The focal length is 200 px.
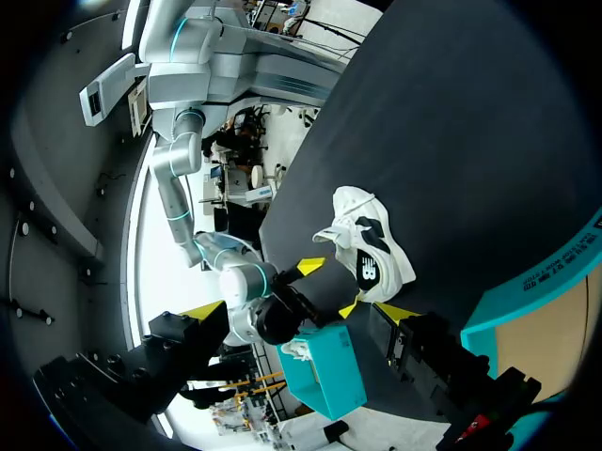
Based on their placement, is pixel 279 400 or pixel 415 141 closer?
pixel 415 141

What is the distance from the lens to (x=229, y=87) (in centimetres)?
53.3

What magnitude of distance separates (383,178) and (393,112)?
0.159 meters

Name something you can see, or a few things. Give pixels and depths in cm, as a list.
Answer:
- shoe [372,252]: 35.0 cm

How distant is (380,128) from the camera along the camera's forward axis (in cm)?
38.9

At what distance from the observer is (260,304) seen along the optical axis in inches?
15.55

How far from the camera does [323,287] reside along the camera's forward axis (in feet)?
2.158

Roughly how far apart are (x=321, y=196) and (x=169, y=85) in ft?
2.198

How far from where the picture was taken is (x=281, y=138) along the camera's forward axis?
2.809 m

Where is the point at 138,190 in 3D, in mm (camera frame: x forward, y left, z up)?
(2773, 3007, 753)

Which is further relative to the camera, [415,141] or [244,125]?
[244,125]

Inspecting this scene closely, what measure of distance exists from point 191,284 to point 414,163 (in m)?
3.465

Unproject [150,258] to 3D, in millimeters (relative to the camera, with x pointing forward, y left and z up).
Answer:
(2785, 2627, -506)

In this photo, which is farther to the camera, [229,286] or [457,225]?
[229,286]

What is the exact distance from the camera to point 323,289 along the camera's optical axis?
2.160ft

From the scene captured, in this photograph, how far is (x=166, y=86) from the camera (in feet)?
1.394

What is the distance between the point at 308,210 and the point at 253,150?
344.0cm

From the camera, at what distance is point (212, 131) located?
0.750m
